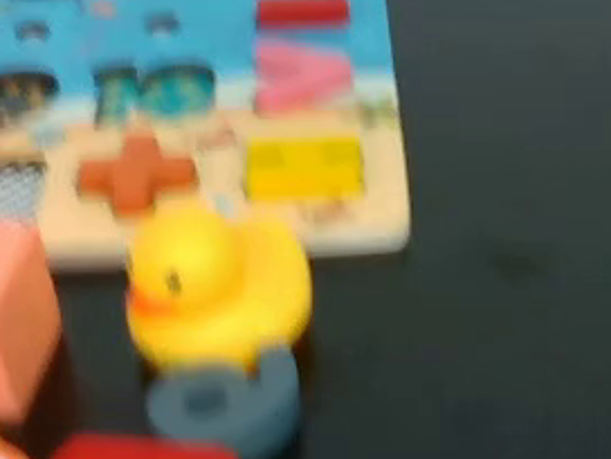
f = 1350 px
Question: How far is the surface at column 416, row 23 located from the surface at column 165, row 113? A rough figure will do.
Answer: 10 centimetres

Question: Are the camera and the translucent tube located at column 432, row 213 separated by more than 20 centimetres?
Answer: The camera can't see the translucent tube from here.

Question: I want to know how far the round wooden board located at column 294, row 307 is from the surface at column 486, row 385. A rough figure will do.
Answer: I can't answer that: there isn't a round wooden board in the photo.

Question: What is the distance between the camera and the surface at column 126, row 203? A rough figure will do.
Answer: 34 centimetres

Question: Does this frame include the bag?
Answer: No

